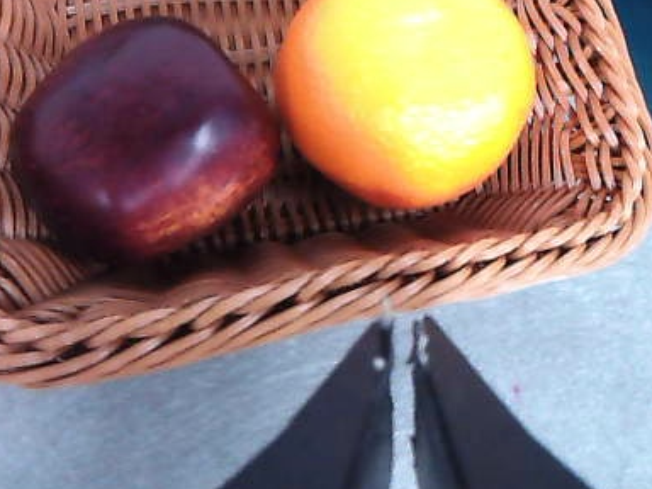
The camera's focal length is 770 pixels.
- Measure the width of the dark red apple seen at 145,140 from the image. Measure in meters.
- 0.061 m.
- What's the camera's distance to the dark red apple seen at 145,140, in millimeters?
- 188 mm.
